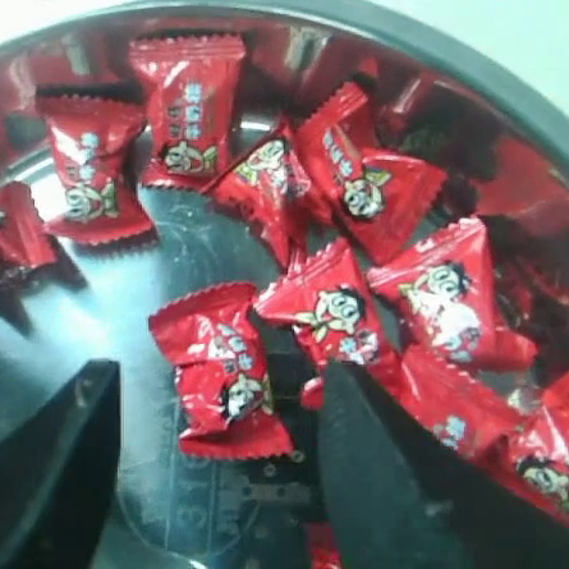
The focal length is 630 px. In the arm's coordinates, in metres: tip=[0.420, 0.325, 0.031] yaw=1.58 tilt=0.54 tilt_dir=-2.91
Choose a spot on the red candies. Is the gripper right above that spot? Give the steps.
Red candies: at (220, 367)
Spot straight below the gripper: (239, 390)
Offset right in the image ≈ -0.005 m
Offset up in the image ≈ 0.006 m
Image right, in the arm's axes = (cos(yaw), sin(yaw)) = (cos(1.58), sin(1.58)) = (-0.009, 1.000)
Image up, in the arm's axes = (-sin(yaw), cos(yaw)) = (-1.000, -0.009)
Move = offset right × image right + offset up × image up = -0.005 × (-0.009, 1.000) + 0.006 × (-1.000, -0.009) = (-0.006, -0.005) m
Target = tip + move = (0.420, 0.325) + (-0.006, -0.005) = (0.414, 0.320) m
Length of the move = √((-0.006)² + (-0.005)²) = 0.008 m
Lined up (within 0.02 m)? 0.008 < 0.02, so yes
